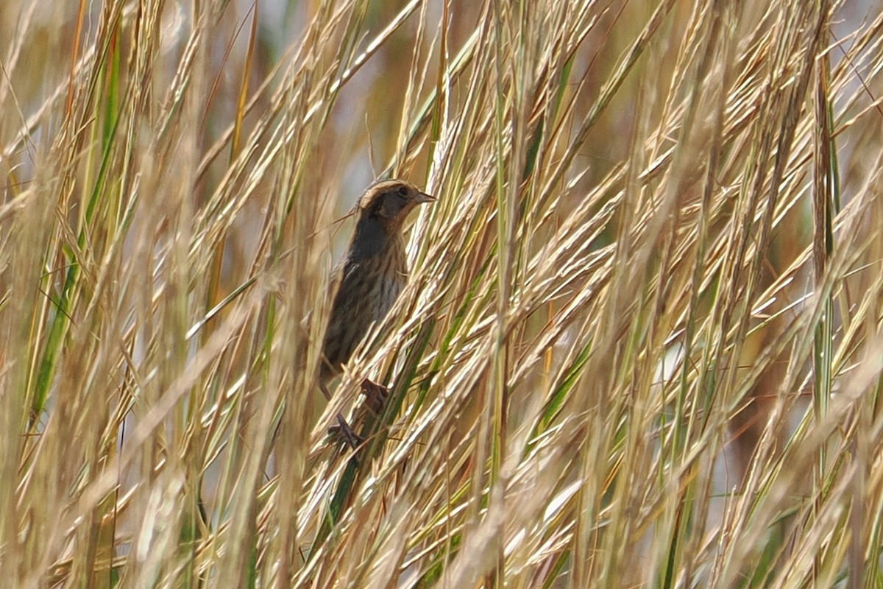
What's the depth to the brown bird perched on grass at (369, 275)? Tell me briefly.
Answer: About 763 millimeters from the camera.
